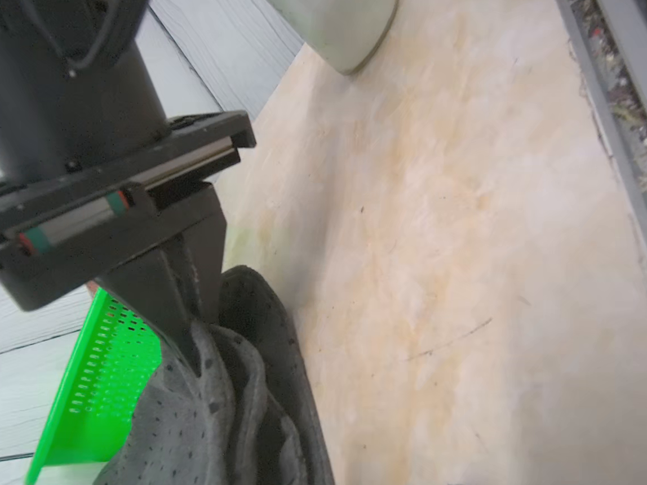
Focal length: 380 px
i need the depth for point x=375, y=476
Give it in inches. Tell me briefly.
4.7 inches.

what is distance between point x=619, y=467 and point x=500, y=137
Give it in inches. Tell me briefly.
About 4.0 inches.

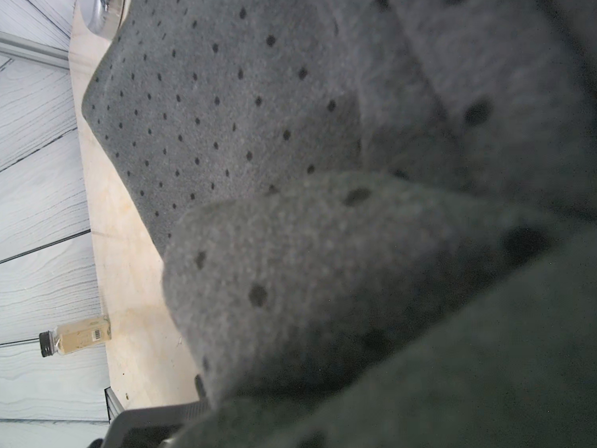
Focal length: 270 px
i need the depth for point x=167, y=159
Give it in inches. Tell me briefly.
6.5 inches.

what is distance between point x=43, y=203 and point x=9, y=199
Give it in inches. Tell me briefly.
About 2.0 inches.

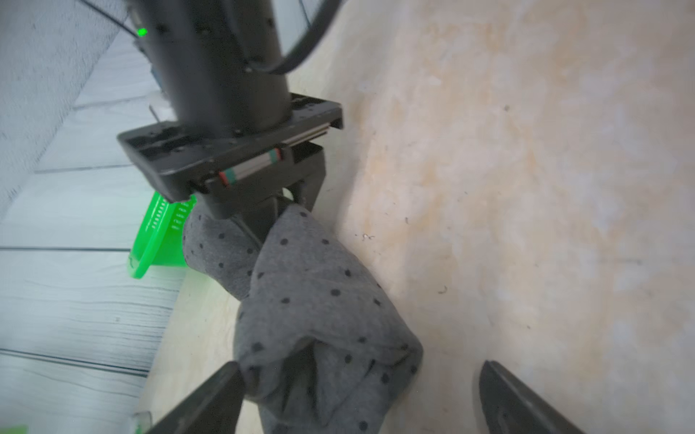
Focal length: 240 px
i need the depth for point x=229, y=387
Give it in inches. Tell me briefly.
3.2 inches.

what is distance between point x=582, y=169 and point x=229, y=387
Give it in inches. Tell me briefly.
About 6.4 inches.

